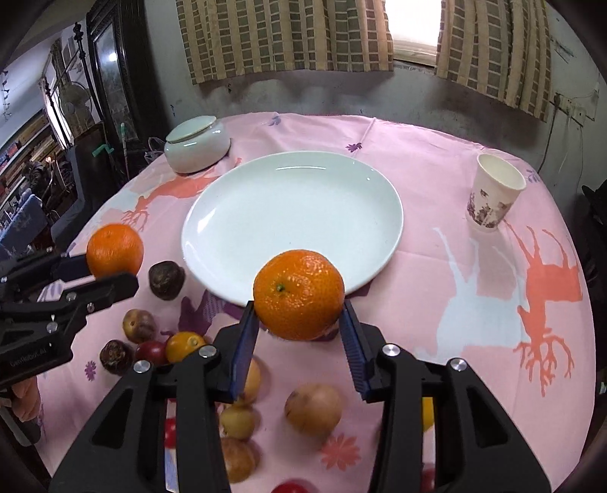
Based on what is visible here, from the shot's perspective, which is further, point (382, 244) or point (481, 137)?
point (481, 137)

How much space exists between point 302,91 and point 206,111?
58.0 cm

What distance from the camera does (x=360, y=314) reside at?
199mm

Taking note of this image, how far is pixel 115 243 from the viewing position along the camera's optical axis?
110mm

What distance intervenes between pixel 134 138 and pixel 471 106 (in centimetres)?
178.1

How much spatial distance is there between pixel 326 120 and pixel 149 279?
1.507ft

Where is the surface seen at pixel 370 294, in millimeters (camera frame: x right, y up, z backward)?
(66, -44, -211)

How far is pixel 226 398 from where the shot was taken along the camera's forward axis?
6.2 cm

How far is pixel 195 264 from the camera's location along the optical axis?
0.22 m

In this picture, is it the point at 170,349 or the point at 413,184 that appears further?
the point at 413,184

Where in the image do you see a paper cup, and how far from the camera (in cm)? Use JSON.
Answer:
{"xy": [493, 197], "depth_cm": 19.4}

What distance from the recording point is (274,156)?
13.33 inches

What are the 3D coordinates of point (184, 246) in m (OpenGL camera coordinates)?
(-0.127, 0.001, -0.233)

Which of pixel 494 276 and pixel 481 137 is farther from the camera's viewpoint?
pixel 481 137

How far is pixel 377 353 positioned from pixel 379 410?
0.11 metres

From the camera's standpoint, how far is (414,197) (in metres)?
0.29

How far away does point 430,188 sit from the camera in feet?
0.96

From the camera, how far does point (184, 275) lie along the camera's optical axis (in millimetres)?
243
